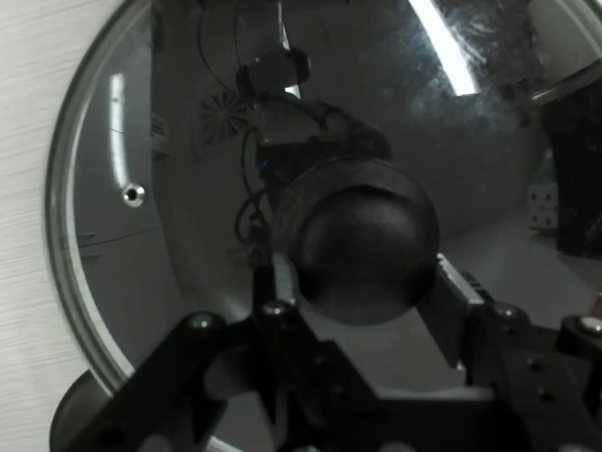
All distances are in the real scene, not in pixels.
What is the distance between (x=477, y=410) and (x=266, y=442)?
14.6 cm

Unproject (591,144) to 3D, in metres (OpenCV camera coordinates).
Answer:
(0.118, -0.033, 0.202)

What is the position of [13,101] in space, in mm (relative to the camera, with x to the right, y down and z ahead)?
(-190, -82, 303)

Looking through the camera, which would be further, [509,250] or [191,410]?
[509,250]

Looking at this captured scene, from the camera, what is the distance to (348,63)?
195 millimetres

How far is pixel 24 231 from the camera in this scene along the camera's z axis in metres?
0.319

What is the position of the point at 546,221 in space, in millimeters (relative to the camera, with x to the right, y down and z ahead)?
(103, -2, 207)

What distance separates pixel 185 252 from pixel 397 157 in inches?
3.99

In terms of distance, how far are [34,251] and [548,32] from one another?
0.325m

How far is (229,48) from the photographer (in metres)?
0.194

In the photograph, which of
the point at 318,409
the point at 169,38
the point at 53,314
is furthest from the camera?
the point at 53,314

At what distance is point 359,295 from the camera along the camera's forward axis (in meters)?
0.153

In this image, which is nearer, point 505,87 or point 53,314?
point 505,87

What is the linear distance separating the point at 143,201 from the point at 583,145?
7.32 inches

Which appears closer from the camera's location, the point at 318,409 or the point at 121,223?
the point at 318,409

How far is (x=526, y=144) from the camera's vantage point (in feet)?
0.660

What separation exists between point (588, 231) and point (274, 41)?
153 mm

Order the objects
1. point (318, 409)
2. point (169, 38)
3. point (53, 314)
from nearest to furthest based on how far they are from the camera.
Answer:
point (318, 409) < point (169, 38) < point (53, 314)

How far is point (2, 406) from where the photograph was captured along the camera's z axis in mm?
345

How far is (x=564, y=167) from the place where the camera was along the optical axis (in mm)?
204

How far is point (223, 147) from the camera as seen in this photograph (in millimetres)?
201

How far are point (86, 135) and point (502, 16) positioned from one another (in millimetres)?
176

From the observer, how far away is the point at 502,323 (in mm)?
124
